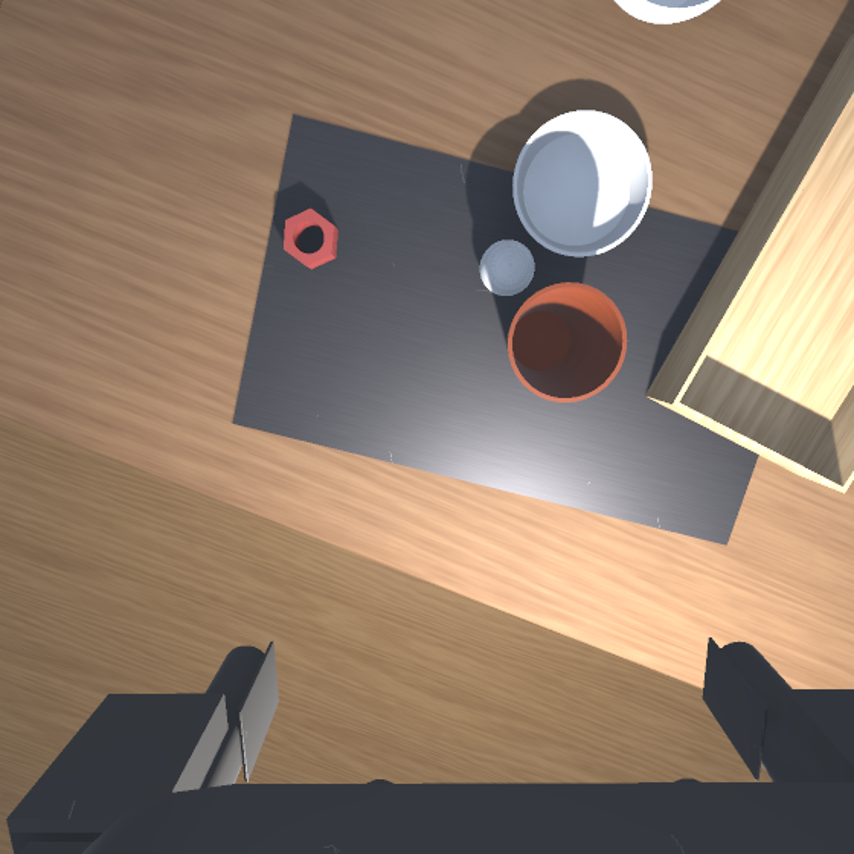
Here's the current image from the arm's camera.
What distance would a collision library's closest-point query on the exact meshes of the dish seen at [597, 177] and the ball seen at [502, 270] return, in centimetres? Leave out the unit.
1.0
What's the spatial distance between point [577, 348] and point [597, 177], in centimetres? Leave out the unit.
13.7
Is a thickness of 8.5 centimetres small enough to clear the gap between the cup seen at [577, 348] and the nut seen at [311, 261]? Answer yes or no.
Yes
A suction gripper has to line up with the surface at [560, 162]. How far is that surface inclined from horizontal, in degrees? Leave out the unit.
0
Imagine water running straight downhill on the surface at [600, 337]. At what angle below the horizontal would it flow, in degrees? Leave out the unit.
83
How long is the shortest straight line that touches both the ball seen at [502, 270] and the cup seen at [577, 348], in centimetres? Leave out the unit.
1.3
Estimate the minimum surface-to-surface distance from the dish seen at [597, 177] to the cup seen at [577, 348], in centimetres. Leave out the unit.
3.8
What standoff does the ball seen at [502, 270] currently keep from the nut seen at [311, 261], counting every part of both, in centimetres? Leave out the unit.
11.8
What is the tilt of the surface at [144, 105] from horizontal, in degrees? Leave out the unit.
0
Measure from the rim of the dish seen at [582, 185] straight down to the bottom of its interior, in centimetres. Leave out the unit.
1.8
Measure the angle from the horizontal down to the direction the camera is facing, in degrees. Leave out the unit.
80
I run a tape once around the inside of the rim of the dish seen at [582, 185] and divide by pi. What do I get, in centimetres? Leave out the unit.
10.1
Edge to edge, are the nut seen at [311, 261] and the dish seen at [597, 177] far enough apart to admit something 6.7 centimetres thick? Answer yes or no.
Yes
